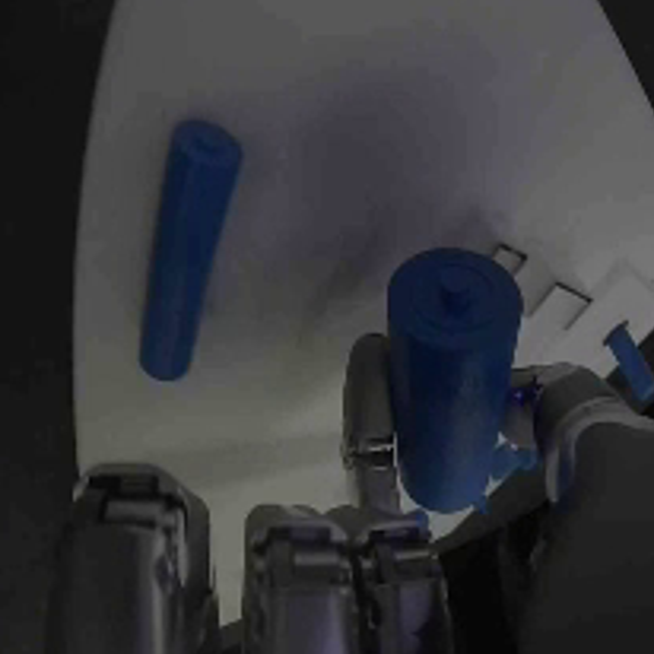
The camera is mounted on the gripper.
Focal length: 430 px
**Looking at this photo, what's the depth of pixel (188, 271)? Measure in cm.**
about 9.1 cm

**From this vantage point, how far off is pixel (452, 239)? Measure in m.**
about 0.140 m

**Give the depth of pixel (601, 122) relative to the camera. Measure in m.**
about 0.126 m

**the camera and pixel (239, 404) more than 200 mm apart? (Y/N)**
N

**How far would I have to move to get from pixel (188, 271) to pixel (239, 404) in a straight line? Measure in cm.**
about 6.7 cm

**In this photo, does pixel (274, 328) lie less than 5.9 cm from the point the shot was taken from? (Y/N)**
N

